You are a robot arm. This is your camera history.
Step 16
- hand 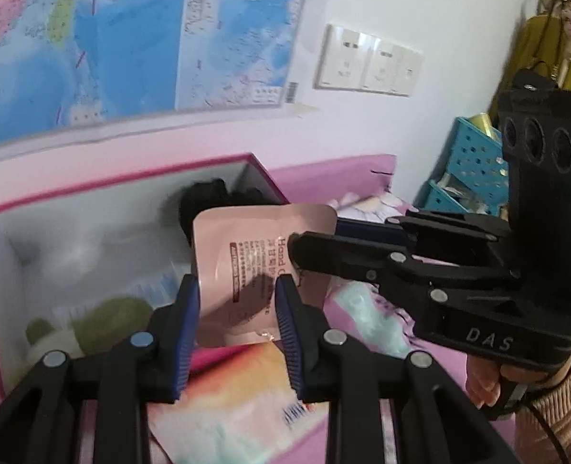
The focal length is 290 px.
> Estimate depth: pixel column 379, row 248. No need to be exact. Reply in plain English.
5 inches from the camera.
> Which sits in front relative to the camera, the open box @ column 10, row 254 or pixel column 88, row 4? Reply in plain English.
I'd say pixel column 88, row 4.
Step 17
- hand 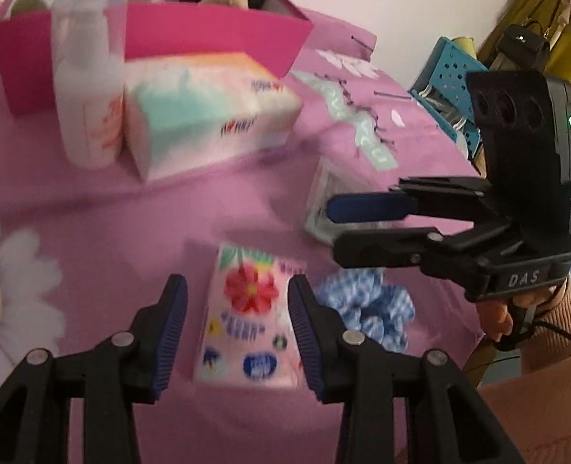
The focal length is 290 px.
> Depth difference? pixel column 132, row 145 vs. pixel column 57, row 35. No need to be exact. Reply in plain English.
Pixel column 132, row 145 is 3 inches farther back.
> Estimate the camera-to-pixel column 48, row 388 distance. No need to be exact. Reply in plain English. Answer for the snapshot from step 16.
Looks like 2 inches.
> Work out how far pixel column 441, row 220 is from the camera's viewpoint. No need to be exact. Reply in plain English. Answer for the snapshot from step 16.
The camera is 6 inches from pixel column 441, row 220.
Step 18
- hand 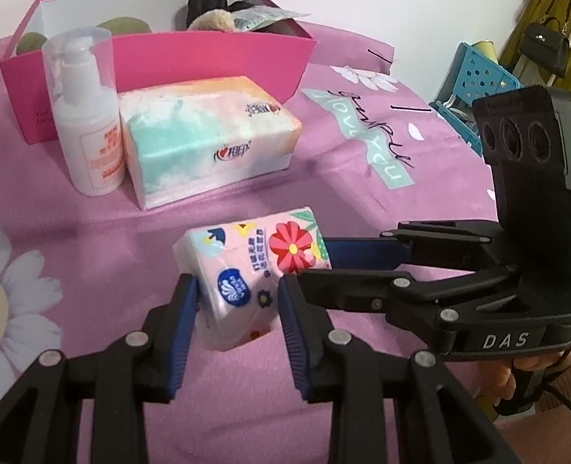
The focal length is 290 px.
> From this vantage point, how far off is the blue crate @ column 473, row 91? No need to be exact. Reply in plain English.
26 inches or so.
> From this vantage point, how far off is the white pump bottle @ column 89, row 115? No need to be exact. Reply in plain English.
Somewhere near 5 inches.
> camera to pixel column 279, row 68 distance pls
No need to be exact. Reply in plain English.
Approximately 10 inches.
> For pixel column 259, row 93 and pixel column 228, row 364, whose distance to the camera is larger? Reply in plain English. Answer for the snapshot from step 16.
Looks like pixel column 259, row 93.
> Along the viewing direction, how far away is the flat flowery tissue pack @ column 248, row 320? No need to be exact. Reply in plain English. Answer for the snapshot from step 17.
Approximately 5 inches.
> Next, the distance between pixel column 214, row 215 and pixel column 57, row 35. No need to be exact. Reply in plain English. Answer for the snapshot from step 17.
It's about 6 inches.
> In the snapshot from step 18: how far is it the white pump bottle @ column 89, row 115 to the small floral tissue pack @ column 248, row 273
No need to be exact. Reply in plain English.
5 inches or so.
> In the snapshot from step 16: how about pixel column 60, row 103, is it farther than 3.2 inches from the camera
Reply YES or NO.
YES.
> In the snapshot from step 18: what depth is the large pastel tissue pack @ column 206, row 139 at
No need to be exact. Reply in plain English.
Depth: 7 inches.
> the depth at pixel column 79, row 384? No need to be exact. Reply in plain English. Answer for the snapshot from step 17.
2 inches from the camera.
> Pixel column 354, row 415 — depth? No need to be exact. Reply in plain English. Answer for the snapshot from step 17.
Approximately 2 inches.
